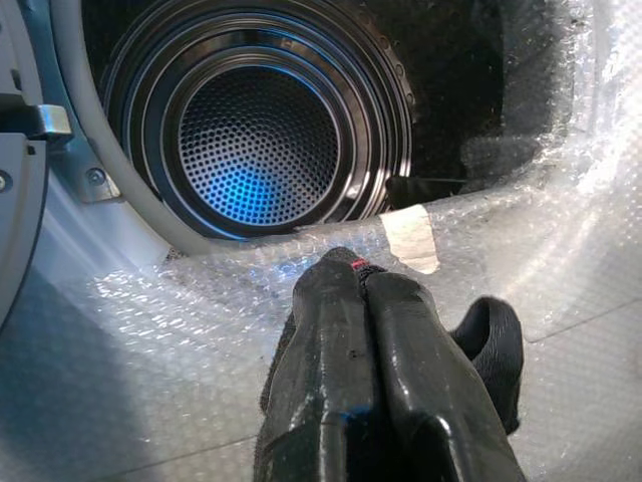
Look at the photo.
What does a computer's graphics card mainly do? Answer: It processes and renders the images shown on the screen.
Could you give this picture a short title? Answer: Robot gripper doing the laundry
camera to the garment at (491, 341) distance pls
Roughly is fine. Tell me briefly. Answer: From the viewpoint of this photo, the garment at (491, 341) is 105 millimetres away.
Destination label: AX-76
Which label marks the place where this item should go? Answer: It should go to the place labelled AX-76.
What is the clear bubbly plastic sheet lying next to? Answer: The bubble wrap is next to the round opening of the machine with the metal drum.
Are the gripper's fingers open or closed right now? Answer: Closed, pinching dark fabric
